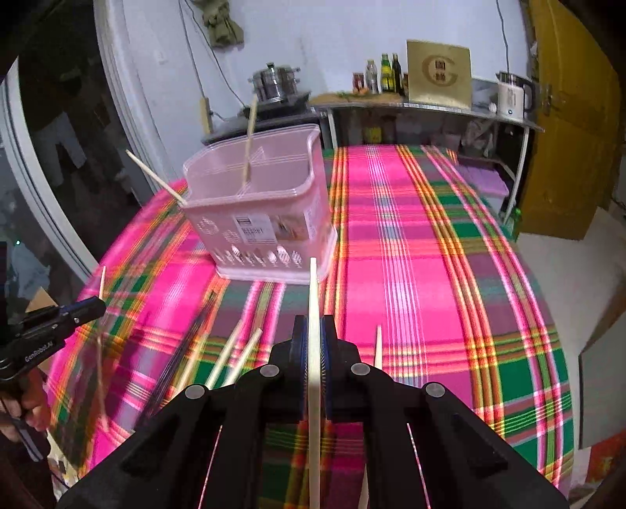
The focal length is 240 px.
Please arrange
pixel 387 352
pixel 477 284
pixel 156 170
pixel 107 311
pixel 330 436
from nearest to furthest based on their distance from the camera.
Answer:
pixel 330 436 < pixel 387 352 < pixel 477 284 < pixel 107 311 < pixel 156 170

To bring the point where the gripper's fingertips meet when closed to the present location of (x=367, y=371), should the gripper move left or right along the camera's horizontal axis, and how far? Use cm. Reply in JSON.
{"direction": "right", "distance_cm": 1.9}

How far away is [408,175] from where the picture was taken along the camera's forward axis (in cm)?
38.8

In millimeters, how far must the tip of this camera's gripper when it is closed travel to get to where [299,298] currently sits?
118

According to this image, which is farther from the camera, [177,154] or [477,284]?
[177,154]

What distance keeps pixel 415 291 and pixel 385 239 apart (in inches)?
3.35

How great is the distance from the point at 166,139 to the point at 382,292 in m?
1.25

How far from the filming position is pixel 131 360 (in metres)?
0.22

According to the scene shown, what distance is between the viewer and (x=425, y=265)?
24.4cm

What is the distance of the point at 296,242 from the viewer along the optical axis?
22.5cm

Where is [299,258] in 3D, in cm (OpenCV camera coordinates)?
(-1.2, -0.4, 24.2)

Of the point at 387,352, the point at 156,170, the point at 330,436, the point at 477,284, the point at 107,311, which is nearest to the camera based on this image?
the point at 330,436

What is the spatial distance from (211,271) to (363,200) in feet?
0.80

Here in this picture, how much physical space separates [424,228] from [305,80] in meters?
1.45

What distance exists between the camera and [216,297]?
26.9cm

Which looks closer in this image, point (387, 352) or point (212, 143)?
point (387, 352)

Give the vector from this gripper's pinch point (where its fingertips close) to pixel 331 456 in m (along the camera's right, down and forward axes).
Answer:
(0.014, 0.108, 0.008)

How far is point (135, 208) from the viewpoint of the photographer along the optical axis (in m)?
2.23

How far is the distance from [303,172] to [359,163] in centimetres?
27.9

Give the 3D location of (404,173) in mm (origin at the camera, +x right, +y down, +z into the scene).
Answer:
(170, -163, 396)

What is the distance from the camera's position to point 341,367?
0.08 meters

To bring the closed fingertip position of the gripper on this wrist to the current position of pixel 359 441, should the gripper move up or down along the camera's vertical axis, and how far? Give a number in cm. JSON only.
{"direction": "down", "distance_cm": 9.8}

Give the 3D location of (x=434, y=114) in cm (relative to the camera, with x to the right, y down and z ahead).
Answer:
(71.0, -86.1, 106.6)

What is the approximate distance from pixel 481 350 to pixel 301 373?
182 mm

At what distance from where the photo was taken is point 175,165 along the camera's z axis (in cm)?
104.5

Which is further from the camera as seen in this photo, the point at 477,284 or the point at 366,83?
the point at 366,83

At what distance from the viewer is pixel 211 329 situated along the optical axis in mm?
237
